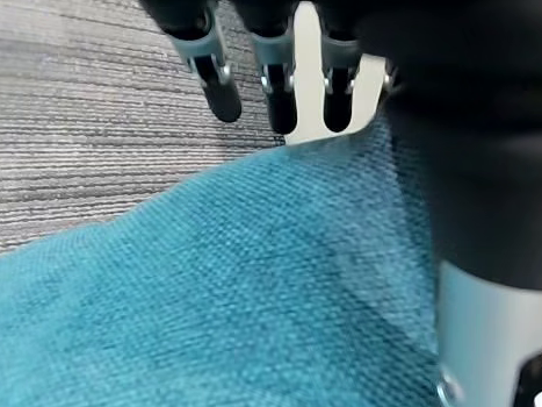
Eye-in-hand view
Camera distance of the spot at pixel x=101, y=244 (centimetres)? Approx. 13.9 cm.
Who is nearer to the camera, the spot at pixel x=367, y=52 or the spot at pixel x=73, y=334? The spot at pixel x=367, y=52.
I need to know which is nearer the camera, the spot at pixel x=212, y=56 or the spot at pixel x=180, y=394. The spot at pixel x=180, y=394.
